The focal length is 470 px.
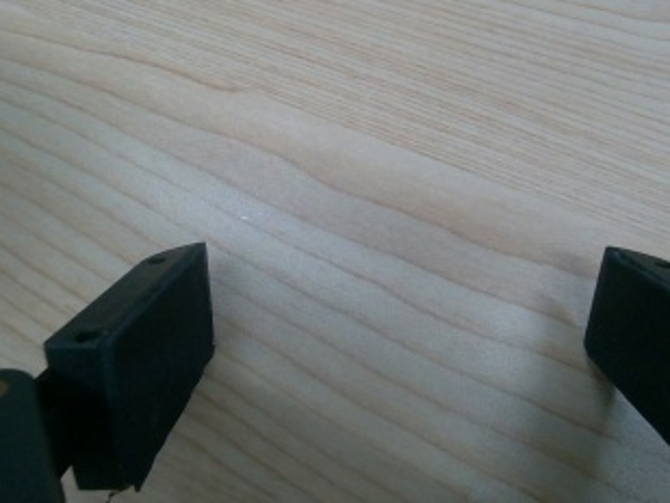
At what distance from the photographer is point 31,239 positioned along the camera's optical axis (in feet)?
0.380

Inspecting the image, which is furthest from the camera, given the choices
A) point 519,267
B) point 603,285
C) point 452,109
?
point 452,109

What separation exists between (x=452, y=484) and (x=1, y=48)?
0.572 feet

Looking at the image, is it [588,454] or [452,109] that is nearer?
[588,454]

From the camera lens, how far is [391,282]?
0.106 meters

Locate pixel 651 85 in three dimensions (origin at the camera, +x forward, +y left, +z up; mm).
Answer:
(131, -91, 48)

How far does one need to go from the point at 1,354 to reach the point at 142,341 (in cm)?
5.8

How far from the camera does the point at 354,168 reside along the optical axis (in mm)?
122

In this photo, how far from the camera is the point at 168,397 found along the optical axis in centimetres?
7.5

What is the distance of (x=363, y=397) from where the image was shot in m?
0.096

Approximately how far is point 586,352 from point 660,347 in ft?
0.092

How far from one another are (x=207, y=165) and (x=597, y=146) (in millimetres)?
103

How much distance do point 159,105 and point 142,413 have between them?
9.5 cm

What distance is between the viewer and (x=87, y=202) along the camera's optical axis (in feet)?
0.394

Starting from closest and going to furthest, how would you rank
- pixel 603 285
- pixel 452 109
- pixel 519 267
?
pixel 603 285 < pixel 519 267 < pixel 452 109

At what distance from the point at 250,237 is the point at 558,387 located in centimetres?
7.5

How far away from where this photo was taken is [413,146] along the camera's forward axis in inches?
4.88

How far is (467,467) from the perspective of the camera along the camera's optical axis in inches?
3.51

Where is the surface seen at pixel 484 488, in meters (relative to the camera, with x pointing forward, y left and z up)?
(0.087, -0.028, -0.045)

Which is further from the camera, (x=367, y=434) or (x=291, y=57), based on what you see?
(x=291, y=57)

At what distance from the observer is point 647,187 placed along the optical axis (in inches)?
4.54

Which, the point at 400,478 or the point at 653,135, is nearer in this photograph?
the point at 400,478

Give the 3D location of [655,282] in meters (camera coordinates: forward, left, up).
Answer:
(0.071, -0.050, -0.005)
